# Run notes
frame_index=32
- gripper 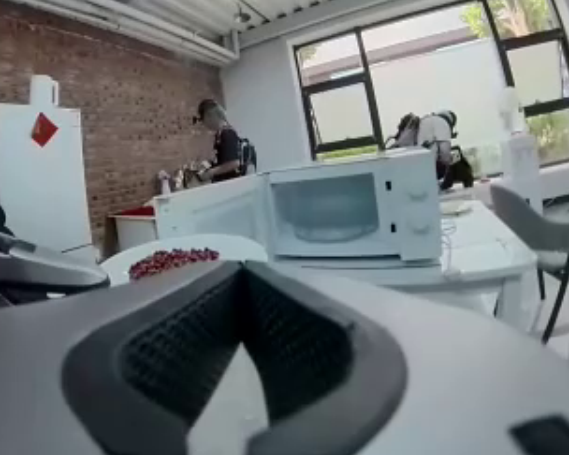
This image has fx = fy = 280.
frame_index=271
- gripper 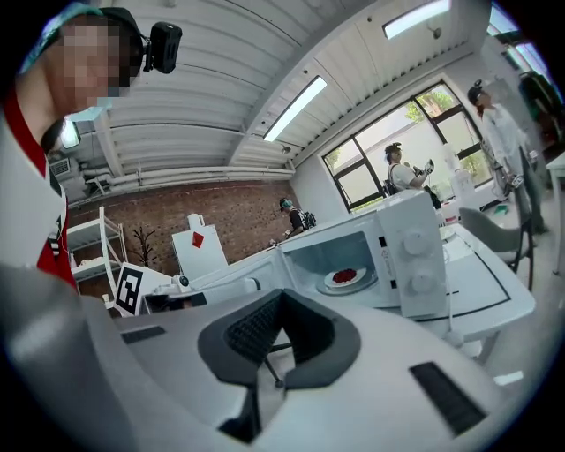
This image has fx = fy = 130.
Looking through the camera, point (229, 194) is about two hundred forty-seven centimetres away.
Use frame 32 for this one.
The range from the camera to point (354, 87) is three hundred sixteen centimetres.
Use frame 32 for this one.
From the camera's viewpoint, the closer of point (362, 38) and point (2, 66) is point (2, 66).
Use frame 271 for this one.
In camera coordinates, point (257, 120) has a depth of one hundred fifty-six centimetres.
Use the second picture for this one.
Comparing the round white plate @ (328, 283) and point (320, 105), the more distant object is point (320, 105).
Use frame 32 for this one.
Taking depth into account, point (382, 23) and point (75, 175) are three hundred fifty-five centimetres apart.
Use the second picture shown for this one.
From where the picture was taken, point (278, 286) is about forty centimetres away.
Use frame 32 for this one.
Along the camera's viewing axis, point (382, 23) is two hundred seventy-six centimetres out.
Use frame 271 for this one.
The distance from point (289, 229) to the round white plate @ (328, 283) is two hundred seventy-two centimetres.
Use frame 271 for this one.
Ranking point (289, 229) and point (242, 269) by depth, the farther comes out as point (289, 229).
